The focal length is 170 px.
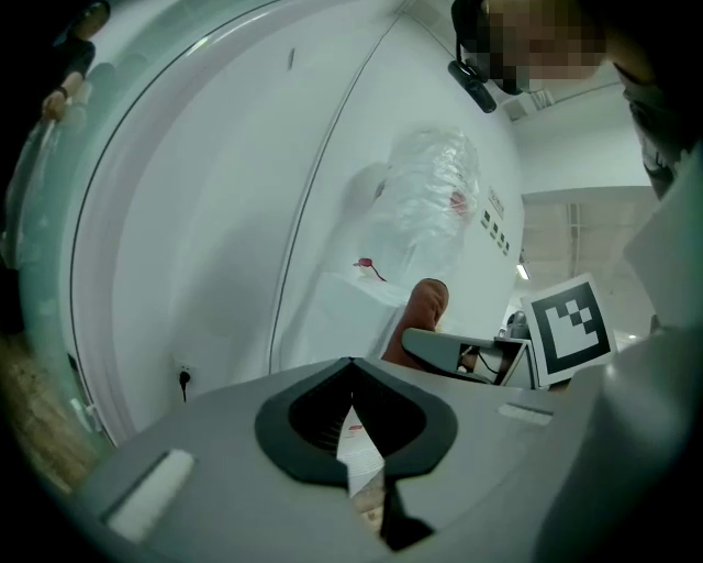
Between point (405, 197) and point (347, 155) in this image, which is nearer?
point (405, 197)

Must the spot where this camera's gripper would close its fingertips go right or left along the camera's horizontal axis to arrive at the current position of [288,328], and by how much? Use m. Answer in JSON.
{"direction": "left", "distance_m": 0.190}

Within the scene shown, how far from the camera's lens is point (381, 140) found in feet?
1.584

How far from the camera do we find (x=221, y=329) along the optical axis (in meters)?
0.397

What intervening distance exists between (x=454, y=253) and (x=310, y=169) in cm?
43.6

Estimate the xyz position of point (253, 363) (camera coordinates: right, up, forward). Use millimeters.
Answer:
(-300, -262, 444)

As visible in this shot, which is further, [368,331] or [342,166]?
[342,166]

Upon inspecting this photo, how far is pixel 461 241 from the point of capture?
1.080 feet

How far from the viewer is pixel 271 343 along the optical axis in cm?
45.6

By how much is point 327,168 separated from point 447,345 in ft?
1.693

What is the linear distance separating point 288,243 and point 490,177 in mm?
1258

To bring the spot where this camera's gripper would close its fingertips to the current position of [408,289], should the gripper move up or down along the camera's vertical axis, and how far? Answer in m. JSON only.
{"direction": "up", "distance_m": 0.031}

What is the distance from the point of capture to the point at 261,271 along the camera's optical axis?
41.9 centimetres

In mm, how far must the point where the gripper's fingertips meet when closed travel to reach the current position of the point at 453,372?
94

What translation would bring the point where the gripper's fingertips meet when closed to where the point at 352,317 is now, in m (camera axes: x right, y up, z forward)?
(-0.004, -0.009, 0.159)

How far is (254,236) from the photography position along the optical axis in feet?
1.305

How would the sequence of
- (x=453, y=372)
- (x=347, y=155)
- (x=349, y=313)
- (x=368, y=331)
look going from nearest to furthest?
(x=453, y=372), (x=368, y=331), (x=349, y=313), (x=347, y=155)

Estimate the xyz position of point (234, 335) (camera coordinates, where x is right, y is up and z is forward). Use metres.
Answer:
(-0.334, -0.165, 0.414)

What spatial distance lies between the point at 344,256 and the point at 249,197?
31.3 centimetres

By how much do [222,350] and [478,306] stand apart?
1.257m

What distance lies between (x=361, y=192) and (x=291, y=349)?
0.535m

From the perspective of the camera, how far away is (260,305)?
1.412 feet

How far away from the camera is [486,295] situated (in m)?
0.888

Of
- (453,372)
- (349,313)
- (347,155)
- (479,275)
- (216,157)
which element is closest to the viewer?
(453,372)

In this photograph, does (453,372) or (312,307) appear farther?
(312,307)

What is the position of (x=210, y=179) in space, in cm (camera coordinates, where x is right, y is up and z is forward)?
(-36.2, 26.0, 31.9)

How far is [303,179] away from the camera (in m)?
0.418
